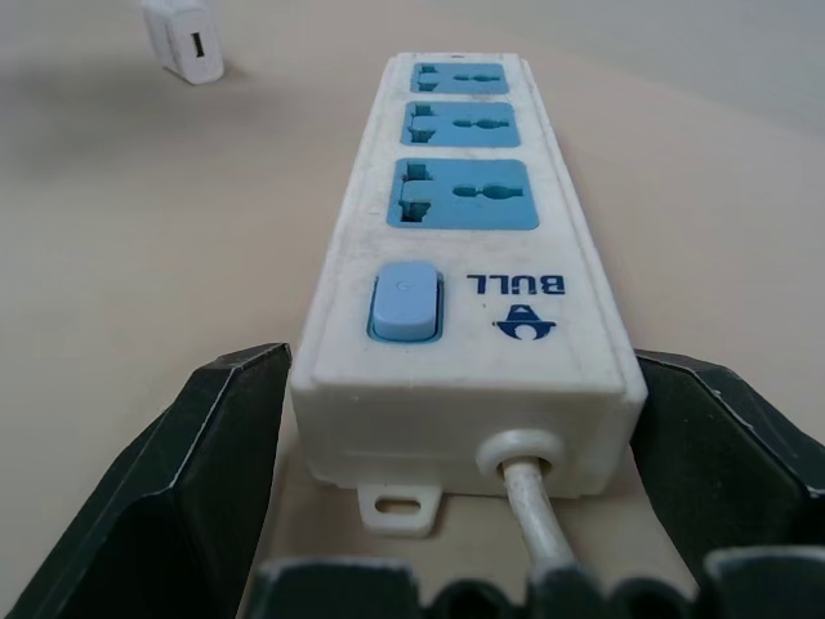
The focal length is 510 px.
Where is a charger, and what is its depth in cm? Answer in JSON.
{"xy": [188, 38], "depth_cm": 25.9}
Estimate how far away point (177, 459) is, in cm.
6.1
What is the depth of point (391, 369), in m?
0.078
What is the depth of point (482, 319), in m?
0.086
